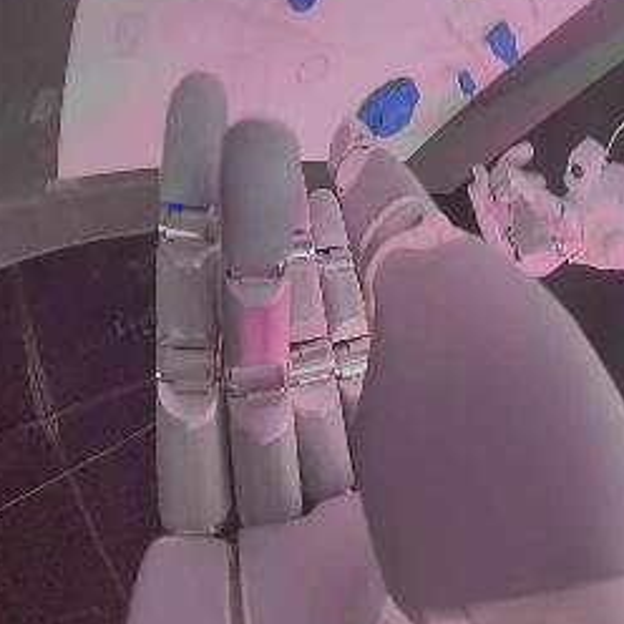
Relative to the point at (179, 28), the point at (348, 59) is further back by 7 centimeters.
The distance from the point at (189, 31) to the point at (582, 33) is 46 centimeters.
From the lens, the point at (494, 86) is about 34 centimeters away.
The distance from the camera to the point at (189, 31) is 14 centimeters.
